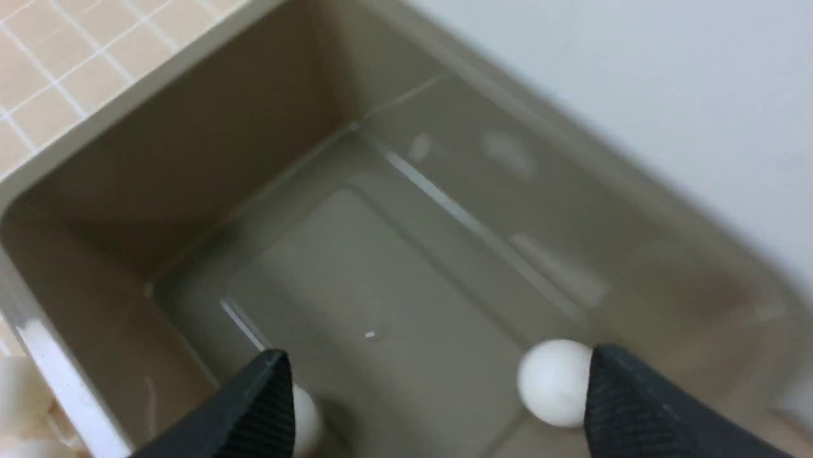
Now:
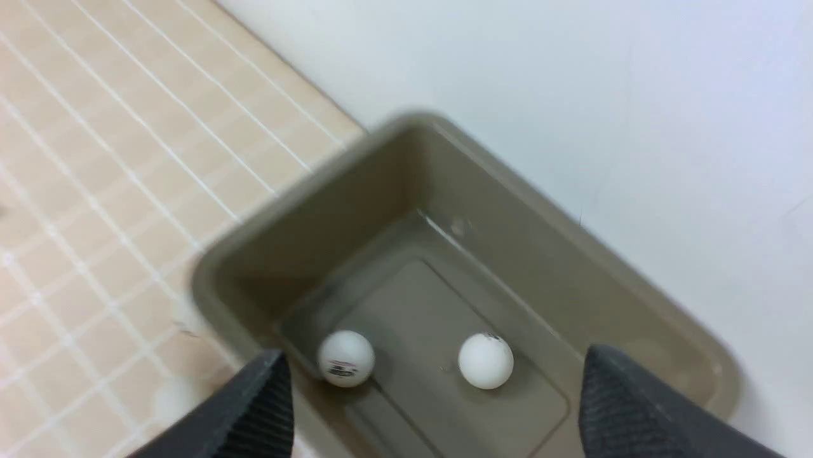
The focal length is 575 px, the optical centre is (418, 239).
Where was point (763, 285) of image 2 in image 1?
out of view
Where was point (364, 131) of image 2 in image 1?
hidden
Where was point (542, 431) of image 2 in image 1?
[506, 416]
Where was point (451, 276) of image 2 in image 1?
[390, 212]
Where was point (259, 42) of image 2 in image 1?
out of view
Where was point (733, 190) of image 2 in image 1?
out of view
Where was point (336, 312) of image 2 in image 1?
[235, 265]
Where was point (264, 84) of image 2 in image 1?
out of view
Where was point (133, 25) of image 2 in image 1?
out of view
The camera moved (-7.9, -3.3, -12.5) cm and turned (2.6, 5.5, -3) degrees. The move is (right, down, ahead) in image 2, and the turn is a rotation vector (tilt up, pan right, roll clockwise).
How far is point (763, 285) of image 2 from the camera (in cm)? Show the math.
Match in image 1: out of view, so can't triangulate
Estimated depth ≈ 32.0 cm
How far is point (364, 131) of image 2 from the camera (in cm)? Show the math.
Match in image 1: hidden, so can't triangulate
Estimated depth ≈ 55.1 cm
